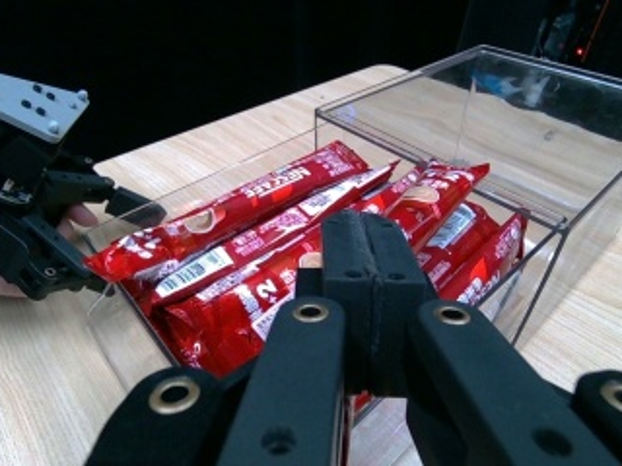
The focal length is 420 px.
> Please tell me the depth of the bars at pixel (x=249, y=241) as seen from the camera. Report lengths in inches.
8 inches
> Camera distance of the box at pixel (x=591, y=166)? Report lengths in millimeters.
319 millimeters
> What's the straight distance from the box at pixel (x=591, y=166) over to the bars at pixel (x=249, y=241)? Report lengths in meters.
0.28 meters
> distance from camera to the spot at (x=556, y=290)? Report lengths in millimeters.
236 millimeters
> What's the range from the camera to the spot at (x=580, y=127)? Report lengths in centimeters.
31 centimeters
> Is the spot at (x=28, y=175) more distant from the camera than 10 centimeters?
yep
